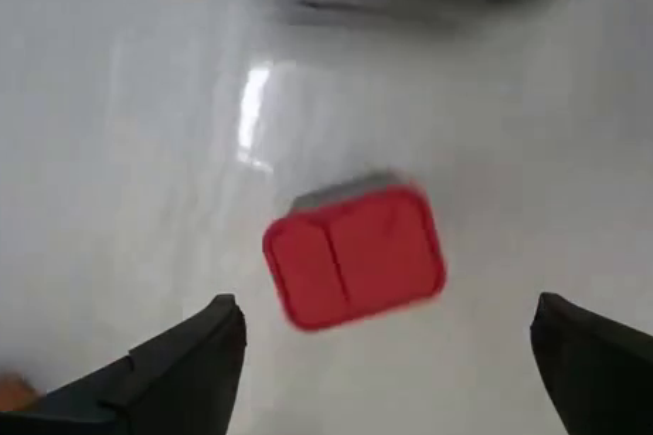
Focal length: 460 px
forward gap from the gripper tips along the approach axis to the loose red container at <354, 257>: 7 cm
